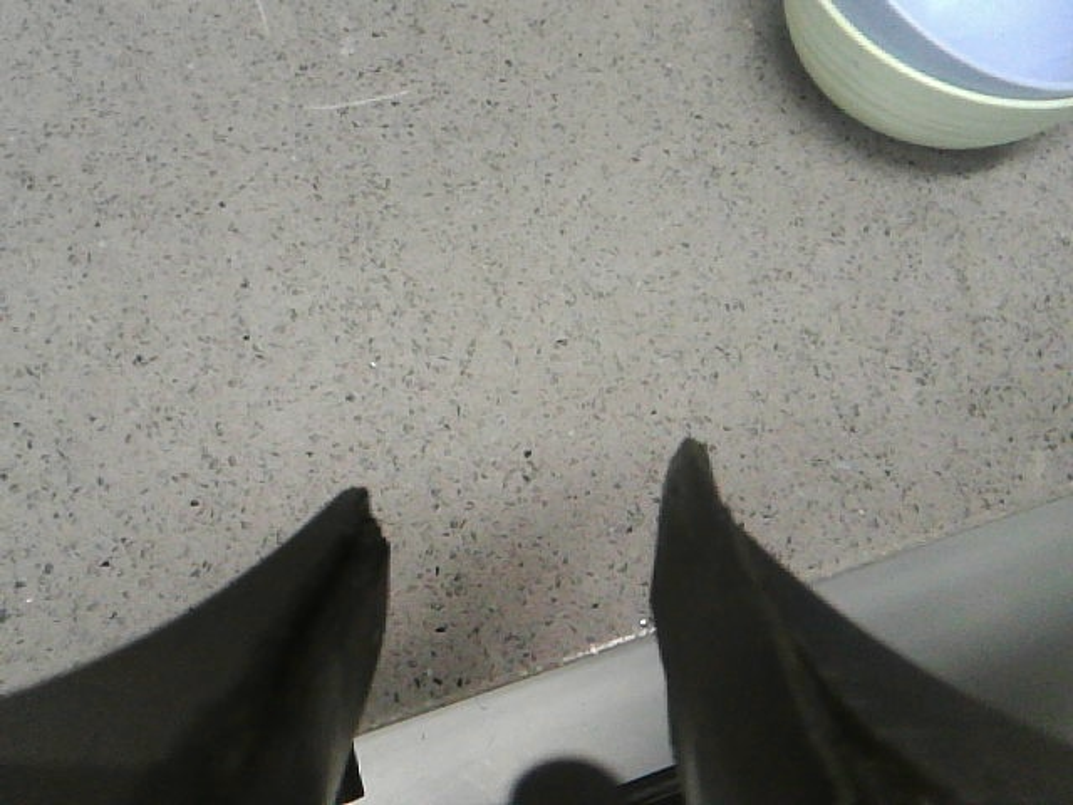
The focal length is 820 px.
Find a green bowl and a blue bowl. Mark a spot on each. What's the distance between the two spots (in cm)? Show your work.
Green bowl: at (899, 101), depth ≈ 28.2 cm
Blue bowl: at (1008, 49), depth ≈ 33.3 cm
Difference across the image ≈ 7.5 cm
Depth difference = 33.3 − 28.2 = 5.1 cm
Straight-line distance = √(difference across the image² + depth difference²) = √(7.5² + 5.1²) = 9.1 cm
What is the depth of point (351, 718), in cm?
10.0
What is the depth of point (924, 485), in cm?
27.2
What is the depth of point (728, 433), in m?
0.27
